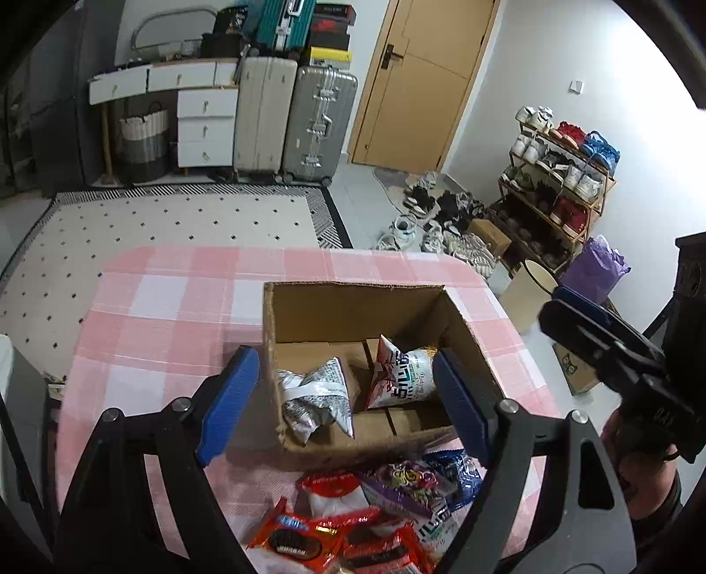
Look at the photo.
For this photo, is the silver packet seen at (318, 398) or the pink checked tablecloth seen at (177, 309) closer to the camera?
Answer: I'd say the silver packet.
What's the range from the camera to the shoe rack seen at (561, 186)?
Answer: Estimated at 112.3 cm.
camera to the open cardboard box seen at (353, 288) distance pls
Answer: It's 27.2 cm away.
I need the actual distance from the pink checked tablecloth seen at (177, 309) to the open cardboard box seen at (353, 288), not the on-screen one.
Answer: 23.8 cm
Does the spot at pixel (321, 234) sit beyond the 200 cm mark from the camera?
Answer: no
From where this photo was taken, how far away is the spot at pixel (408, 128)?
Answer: Approximately 215.6 cm.
